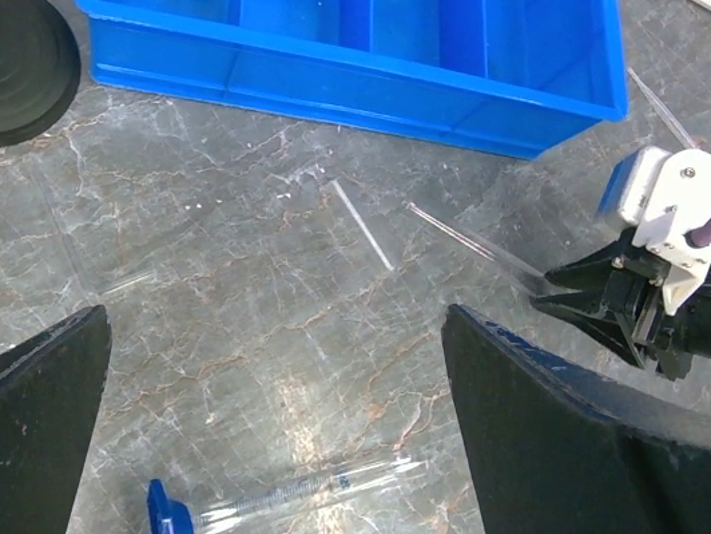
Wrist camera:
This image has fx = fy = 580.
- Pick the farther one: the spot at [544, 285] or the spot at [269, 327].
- the spot at [544, 285]
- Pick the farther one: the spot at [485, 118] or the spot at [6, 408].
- the spot at [485, 118]
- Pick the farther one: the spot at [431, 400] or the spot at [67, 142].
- the spot at [431, 400]
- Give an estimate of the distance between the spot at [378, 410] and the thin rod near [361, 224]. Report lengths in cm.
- approx. 12 cm
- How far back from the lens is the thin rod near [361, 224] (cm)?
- approx. 40 cm
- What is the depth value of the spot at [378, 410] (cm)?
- approx. 38 cm
